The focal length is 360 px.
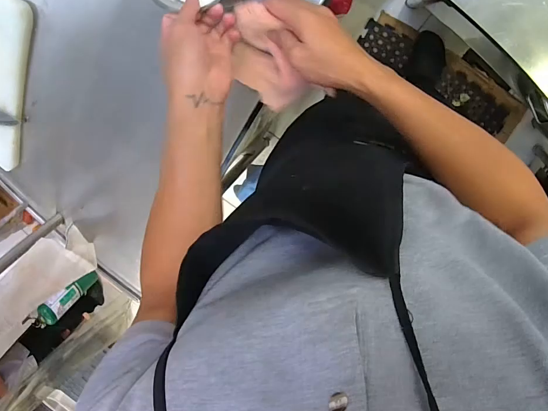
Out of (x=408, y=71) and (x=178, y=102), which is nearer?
(x=178, y=102)

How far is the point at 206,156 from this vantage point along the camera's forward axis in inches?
13.48

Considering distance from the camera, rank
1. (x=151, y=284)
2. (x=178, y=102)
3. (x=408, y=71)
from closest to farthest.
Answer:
1. (x=178, y=102)
2. (x=151, y=284)
3. (x=408, y=71)

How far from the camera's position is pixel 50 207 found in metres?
0.70

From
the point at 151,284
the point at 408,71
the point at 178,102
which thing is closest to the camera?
the point at 178,102

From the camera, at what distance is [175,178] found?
0.34 m

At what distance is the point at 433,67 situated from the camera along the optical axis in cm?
108.3

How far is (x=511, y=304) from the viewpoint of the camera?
163 mm

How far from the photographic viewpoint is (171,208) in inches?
13.45

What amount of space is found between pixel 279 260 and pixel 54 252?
1.737 feet

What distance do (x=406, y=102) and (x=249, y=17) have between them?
17.5 cm

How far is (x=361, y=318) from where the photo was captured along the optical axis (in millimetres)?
190

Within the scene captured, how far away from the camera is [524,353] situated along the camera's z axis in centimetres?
14.1

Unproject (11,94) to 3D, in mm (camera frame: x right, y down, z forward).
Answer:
(-528, -232, 562)

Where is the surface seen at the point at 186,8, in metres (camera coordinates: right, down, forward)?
(-0.088, -0.200, 0.319)

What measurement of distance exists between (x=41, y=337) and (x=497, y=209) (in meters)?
2.32

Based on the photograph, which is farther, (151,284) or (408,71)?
(408,71)

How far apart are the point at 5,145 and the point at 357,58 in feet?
2.41

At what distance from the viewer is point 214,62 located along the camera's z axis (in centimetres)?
32.5

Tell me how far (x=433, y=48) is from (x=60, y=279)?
4.102 feet

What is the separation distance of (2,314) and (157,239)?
0.40m

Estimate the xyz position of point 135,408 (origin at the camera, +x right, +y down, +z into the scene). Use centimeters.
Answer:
(-8.9, 13.0, 19.3)
